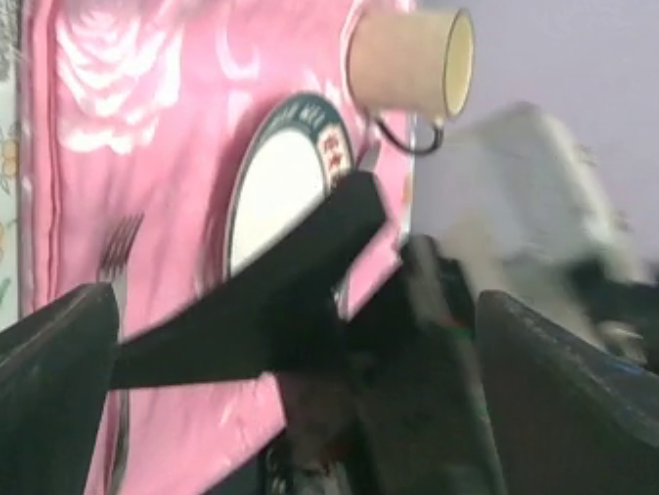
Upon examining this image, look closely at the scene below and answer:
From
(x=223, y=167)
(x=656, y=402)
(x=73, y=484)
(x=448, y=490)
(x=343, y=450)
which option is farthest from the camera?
(x=223, y=167)

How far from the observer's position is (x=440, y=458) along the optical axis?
0.688ft

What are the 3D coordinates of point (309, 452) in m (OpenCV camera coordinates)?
(-0.007, 0.070, 0.268)

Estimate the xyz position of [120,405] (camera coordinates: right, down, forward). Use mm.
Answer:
(-112, 85, 411)

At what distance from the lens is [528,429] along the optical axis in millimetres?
117

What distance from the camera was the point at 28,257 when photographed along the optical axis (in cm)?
33.9

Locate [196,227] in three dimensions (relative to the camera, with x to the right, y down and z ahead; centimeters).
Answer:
(-7.9, -1.2, 45.1)

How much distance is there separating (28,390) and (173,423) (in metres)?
0.38

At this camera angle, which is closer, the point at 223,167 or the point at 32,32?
the point at 32,32

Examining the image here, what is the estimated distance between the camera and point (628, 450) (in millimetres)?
83

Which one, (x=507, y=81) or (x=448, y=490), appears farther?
(x=507, y=81)

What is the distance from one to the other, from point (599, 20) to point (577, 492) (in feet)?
2.48

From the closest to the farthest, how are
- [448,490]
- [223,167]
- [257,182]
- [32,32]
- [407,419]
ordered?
[448,490], [407,419], [32,32], [223,167], [257,182]

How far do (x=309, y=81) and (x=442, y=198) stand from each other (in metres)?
0.35

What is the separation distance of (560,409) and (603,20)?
749 millimetres

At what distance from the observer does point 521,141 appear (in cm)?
17.8

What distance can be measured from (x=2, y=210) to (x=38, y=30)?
79mm

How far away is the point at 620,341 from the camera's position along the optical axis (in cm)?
17.3

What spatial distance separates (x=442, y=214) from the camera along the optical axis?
34.56 inches

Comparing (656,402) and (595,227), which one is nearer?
(656,402)

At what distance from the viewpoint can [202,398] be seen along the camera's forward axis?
49.5cm

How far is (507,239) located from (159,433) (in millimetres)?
333

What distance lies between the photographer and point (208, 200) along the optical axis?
0.46 m
